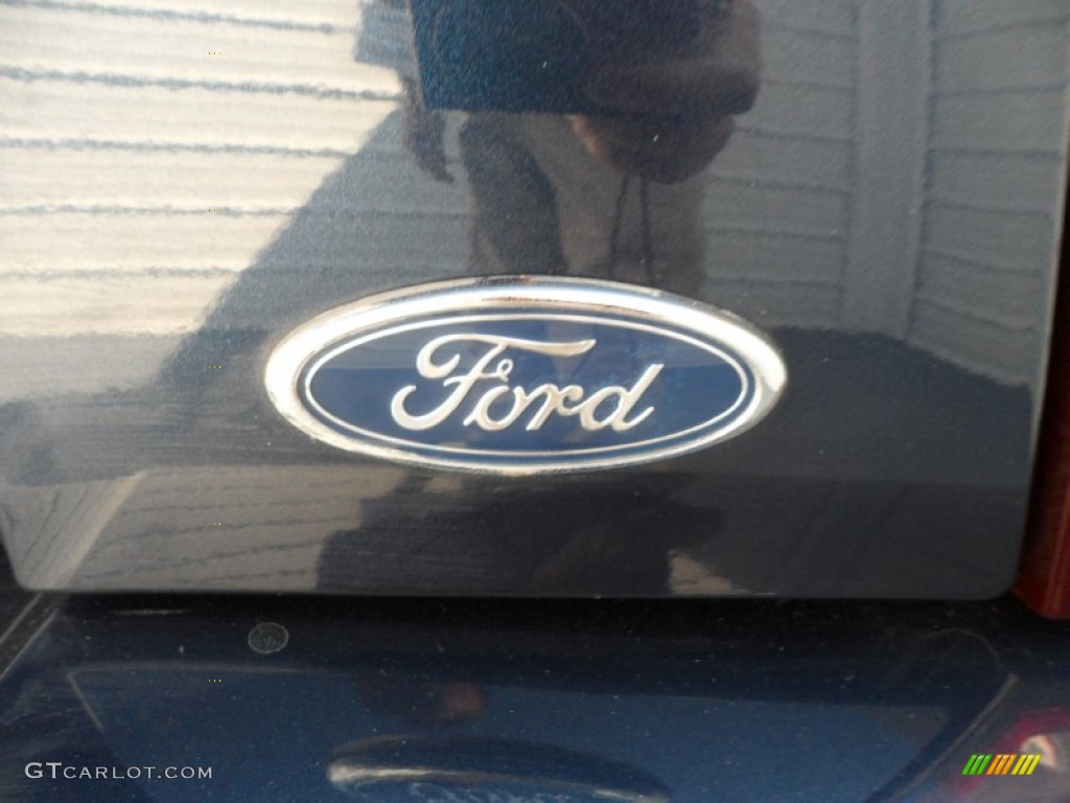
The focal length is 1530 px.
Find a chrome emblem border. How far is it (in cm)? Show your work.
Location: (508, 305)
Edges: (269, 365), (783, 361)
Span in the image = √((783 - 269)² + (365 - 361)²) = 514 px
Physical span ≈ 14.5 cm
Distance = focal length · physical span / span in the image = 1530 · 14.5 / 514 = 43.2 cm
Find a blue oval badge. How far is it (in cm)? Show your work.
Location: (527, 374)
Edges: (265, 380), (784, 374)
Span in the image = √((784 - 265)² + (380 - 374)²) = 519 px
Physical span ≈ 14.8 cm
Distance = focal length · physical span / span in the image = 1530 · 14.8 / 519 = 43.6 cm
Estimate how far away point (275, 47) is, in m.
0.40
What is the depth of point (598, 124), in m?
0.41
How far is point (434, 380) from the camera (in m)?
0.44
